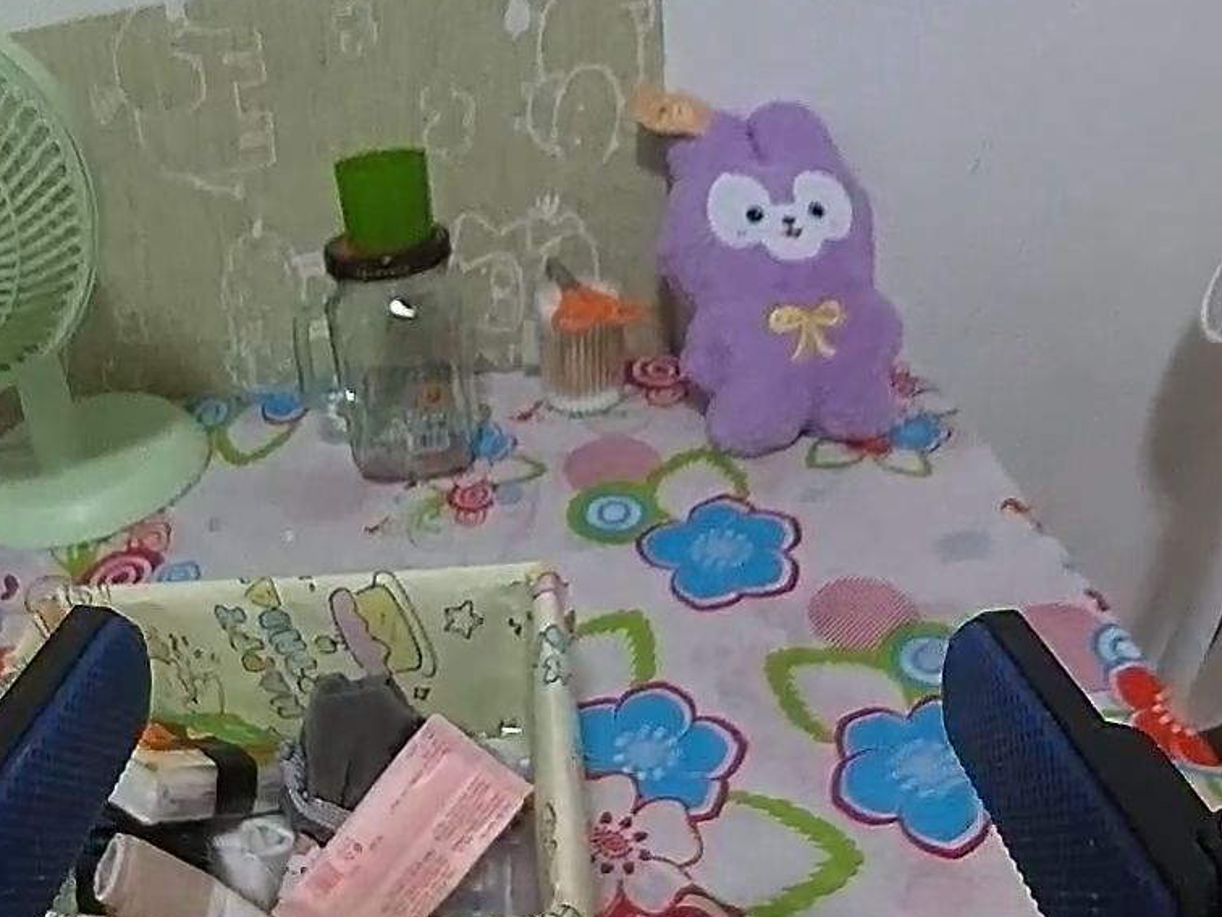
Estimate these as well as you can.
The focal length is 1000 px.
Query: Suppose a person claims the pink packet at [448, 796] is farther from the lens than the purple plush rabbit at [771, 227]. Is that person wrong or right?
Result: Wrong.
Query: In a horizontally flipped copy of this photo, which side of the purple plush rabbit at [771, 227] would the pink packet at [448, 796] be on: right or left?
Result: Right.
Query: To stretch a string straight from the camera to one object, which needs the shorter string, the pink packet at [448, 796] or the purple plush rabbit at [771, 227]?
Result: The pink packet.
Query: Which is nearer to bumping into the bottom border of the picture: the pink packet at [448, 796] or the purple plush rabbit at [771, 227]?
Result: The pink packet.
